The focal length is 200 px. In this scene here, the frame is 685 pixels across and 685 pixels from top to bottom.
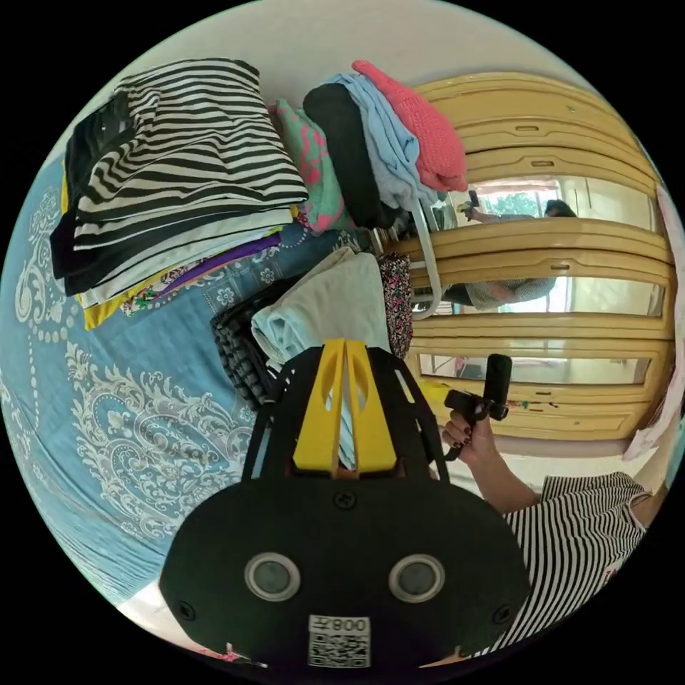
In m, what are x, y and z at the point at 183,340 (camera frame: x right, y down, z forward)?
(-0.359, -0.019, 0.355)

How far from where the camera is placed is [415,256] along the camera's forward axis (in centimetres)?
69.8

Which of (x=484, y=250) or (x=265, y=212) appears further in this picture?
(x=484, y=250)

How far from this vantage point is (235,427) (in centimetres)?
46.3

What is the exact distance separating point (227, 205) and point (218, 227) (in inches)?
1.39

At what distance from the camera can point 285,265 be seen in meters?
0.487

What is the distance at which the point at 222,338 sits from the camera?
1.154 ft

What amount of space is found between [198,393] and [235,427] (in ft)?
0.456

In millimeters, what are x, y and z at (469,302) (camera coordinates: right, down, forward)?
(523, -198, 749)

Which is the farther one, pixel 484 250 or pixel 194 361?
pixel 484 250

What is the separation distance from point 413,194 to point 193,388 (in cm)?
72.3

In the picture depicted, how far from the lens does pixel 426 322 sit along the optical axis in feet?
2.954

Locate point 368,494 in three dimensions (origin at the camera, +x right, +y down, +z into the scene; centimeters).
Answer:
(0.6, 4.1, 4.8)

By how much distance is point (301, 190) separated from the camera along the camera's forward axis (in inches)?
9.01

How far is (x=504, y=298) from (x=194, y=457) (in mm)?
1131

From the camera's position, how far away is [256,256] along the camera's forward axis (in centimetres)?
43.1

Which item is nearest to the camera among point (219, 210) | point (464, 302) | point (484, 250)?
point (219, 210)

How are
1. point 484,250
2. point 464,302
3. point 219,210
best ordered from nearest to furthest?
point 219,210 → point 484,250 → point 464,302

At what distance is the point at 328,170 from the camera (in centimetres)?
33.4

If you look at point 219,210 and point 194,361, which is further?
point 194,361

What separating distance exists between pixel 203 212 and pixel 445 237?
737 mm

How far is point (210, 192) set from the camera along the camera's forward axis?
15.2cm

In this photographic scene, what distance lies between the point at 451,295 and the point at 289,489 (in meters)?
0.915
